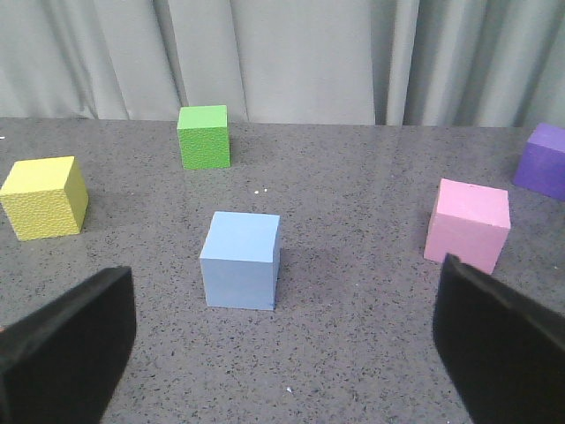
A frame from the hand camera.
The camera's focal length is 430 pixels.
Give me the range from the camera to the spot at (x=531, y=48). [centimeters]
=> Approximately 60.1 cm.
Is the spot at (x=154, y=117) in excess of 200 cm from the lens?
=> No.
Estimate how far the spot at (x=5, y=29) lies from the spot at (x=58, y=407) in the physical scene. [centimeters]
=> Approximately 68.6 cm.
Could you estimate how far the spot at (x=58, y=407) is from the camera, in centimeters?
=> Approximately 7.2 cm.
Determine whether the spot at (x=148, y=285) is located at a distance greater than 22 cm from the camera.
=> Yes.
